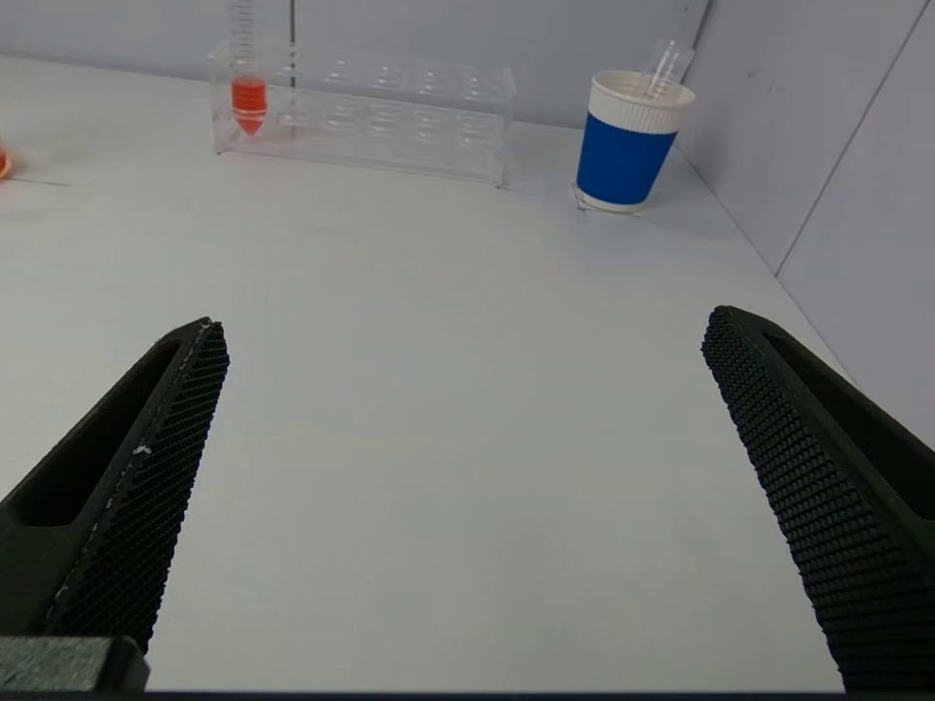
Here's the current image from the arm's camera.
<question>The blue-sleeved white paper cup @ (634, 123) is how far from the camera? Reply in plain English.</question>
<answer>The camera sees the blue-sleeved white paper cup @ (634, 123) at a depth of 454 mm.</answer>
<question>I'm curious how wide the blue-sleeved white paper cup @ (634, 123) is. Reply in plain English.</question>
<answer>From the image, the width of the blue-sleeved white paper cup @ (634, 123) is estimated at 64 mm.</answer>
